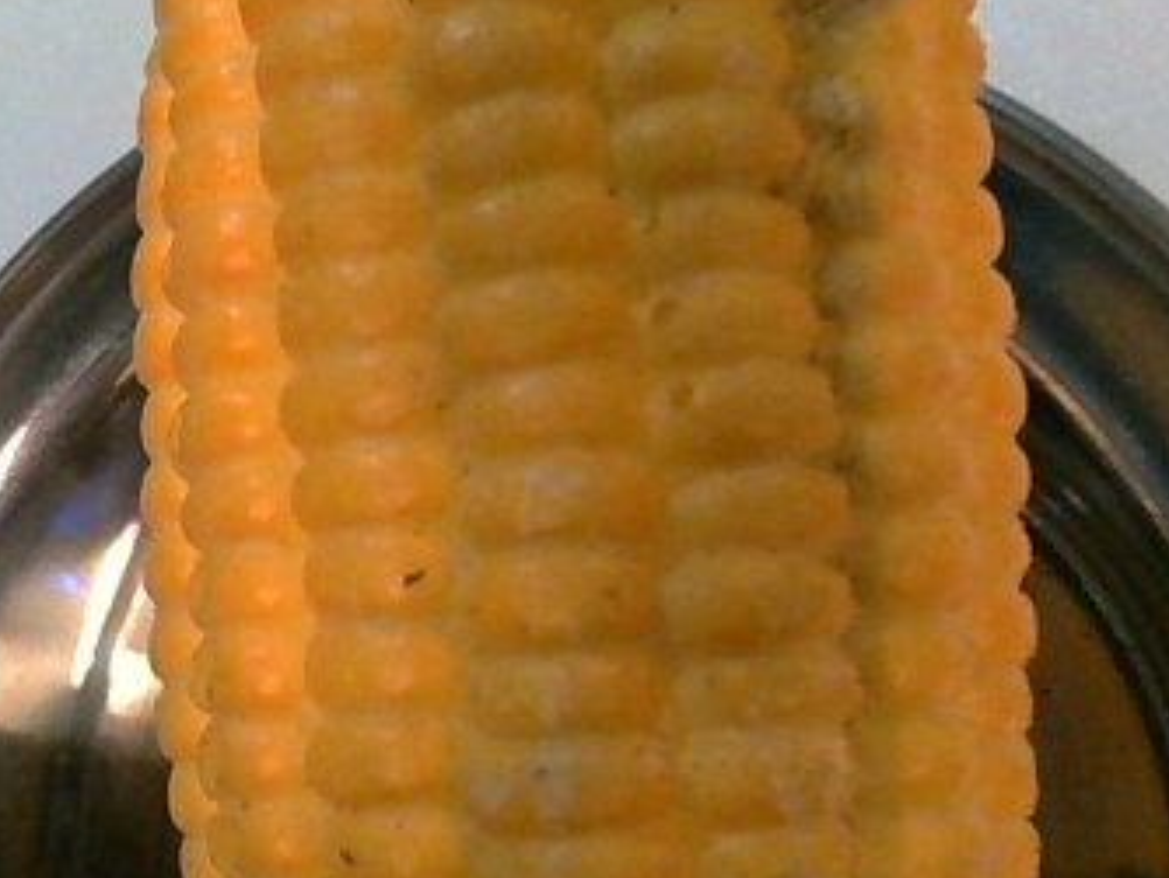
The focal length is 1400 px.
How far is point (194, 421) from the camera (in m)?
0.070
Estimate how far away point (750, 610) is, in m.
0.062
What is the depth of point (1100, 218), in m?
0.144
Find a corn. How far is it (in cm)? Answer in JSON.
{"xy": [589, 484], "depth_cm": 6.2}
